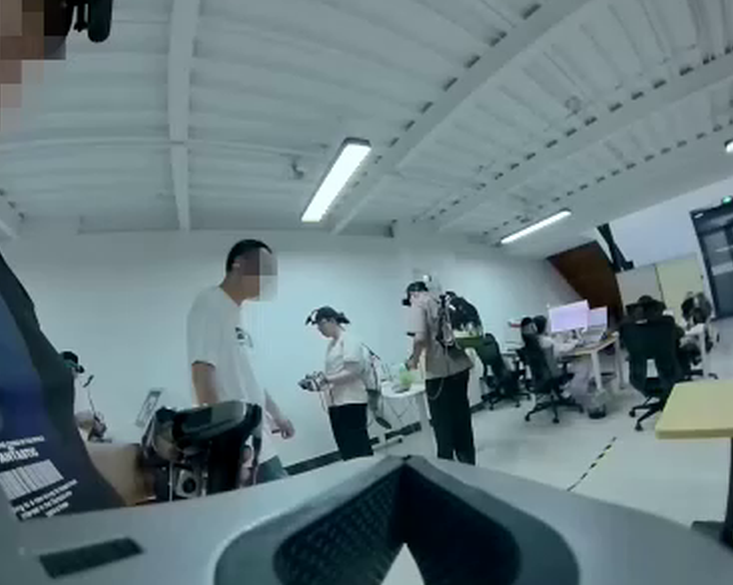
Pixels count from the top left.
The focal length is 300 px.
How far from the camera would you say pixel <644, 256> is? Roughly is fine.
Approx. 5.4m.
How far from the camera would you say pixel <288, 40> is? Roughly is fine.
Approx. 1.4m.
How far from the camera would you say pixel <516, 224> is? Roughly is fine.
Approx. 4.9m.
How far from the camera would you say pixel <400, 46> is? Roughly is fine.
Approx. 1.6m.
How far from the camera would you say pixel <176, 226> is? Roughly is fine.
Approx. 3.0m.
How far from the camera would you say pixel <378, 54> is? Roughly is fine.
Approx. 1.6m.
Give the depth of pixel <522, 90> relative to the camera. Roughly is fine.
Approx. 1.9m.
